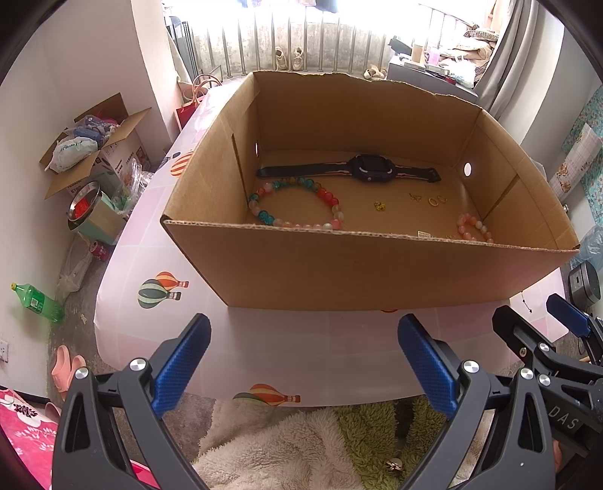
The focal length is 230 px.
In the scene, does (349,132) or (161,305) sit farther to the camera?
(349,132)

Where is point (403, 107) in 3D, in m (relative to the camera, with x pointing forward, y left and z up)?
(0.212, -0.118, 0.170)

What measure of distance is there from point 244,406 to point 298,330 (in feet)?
0.24

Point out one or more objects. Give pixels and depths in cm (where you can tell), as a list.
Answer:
- open cardboard box (339, 267): 10.8 cm
- small gold charm (379, 205): 22.9 cm
- small pink bead bracelet (473, 226)
- green bottle (37, 301)
- metal bowl (83, 207)
- large multicolour bead bracelet (297, 205)

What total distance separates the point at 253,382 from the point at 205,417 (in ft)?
0.17

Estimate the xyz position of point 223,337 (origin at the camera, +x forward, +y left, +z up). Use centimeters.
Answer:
(16.7, 6.2, -6.6)

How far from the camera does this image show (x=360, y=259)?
9.8 cm

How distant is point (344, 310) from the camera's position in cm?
17.4

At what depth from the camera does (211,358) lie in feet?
0.52

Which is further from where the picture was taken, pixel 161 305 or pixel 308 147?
pixel 308 147

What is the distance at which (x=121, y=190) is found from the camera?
699 millimetres

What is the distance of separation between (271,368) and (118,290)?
0.18 m

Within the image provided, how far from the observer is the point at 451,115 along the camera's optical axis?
0.21m

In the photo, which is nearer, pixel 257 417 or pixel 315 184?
pixel 257 417

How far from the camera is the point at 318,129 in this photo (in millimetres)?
248

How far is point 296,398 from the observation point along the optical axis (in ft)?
0.47

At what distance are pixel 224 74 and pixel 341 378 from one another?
93.29 inches

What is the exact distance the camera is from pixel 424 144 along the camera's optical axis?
251 mm
